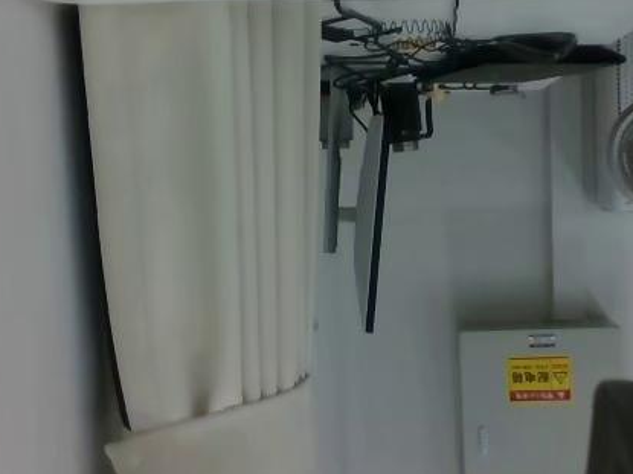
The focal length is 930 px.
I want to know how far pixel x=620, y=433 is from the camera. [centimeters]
Roughly 10.9 centimeters from the viewpoint.
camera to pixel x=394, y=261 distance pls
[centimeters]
About 335.8 centimeters from the camera.
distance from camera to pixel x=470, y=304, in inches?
It's about 131.3 inches away.
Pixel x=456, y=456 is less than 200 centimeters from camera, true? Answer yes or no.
no
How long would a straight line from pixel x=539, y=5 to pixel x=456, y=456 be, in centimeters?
roughly 239.6 centimeters
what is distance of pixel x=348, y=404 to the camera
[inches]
Maybe 133.4 inches.
